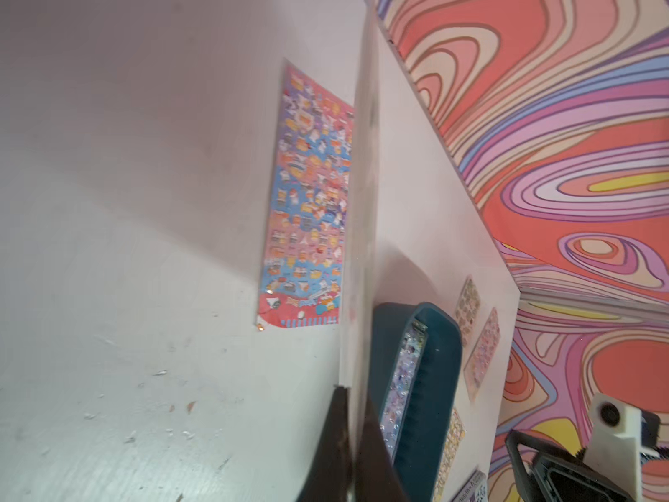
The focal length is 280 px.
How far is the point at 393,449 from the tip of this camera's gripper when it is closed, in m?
0.350

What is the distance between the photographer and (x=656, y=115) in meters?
0.328

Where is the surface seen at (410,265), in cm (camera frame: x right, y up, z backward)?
(11.1, -1.9, -40.1)

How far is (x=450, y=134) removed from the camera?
1.539ft

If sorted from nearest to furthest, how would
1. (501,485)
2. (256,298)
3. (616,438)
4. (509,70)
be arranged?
1. (256,298)
2. (616,438)
3. (509,70)
4. (501,485)

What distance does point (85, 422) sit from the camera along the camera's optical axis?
6.75 inches

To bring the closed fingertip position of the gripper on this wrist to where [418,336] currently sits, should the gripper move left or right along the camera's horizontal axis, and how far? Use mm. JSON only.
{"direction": "right", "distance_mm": 113}

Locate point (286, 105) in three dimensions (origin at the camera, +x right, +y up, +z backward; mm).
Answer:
(-42, 120, -248)

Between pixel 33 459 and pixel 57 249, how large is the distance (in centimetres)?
10.6

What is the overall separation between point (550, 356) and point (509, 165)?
0.573 m

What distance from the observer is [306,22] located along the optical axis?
25.9cm

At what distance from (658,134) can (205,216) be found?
54.9cm

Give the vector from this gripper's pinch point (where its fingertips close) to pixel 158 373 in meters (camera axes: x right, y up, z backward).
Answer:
(-0.122, -0.028, -0.099)

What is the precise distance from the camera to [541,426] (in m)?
0.704

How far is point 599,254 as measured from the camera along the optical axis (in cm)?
58.5

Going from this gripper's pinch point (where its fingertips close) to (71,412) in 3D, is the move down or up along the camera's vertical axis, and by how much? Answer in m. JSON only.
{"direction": "down", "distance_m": 0.037}

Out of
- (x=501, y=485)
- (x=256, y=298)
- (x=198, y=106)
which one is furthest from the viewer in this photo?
(x=501, y=485)

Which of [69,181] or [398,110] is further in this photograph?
[398,110]

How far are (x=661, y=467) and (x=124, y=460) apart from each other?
3.073 ft

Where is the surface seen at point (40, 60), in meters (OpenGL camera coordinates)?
(-0.152, 0.093, -0.150)

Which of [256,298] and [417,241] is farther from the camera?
[417,241]

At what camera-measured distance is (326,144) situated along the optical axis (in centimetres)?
28.2

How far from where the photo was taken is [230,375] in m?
0.229

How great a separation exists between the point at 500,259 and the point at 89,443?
2.442 feet

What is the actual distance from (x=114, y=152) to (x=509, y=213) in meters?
0.652

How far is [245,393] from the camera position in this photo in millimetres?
238
